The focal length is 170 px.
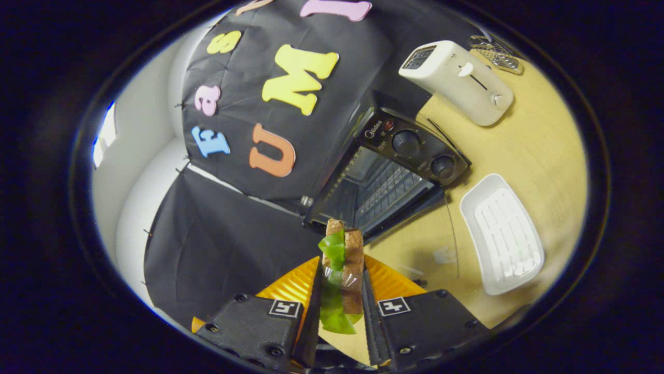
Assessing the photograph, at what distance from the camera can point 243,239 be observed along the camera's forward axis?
3.259 feet

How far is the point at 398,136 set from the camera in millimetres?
192

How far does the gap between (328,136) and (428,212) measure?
24.57 inches

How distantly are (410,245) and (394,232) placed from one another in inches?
2.91

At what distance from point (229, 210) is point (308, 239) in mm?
632

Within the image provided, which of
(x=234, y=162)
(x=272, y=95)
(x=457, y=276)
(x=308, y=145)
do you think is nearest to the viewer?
(x=457, y=276)

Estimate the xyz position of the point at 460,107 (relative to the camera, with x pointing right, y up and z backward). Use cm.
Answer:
(22.3, 16.5, -19.4)

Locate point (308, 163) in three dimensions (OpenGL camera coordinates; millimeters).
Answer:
(-145, 173, -918)

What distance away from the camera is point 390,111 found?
7.08 inches

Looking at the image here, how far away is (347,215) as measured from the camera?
48.1cm

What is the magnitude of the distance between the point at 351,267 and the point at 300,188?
1015 mm

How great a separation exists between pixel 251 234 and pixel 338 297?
112.0 centimetres

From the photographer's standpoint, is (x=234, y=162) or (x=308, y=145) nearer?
(x=308, y=145)

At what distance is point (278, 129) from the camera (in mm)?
786

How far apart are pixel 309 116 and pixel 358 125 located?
597 millimetres

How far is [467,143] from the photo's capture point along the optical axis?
0.817 ft

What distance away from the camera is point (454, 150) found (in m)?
0.19

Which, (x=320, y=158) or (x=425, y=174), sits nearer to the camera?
(x=425, y=174)

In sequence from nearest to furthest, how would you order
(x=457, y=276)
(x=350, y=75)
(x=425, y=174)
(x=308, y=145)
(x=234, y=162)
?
(x=457, y=276) < (x=425, y=174) < (x=350, y=75) < (x=308, y=145) < (x=234, y=162)

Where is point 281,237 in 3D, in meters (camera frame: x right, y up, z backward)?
(-0.366, -0.369, -1.078)

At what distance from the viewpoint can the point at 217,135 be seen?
0.85 metres

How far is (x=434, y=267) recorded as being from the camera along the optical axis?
8.34 inches

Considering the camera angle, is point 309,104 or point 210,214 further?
point 210,214
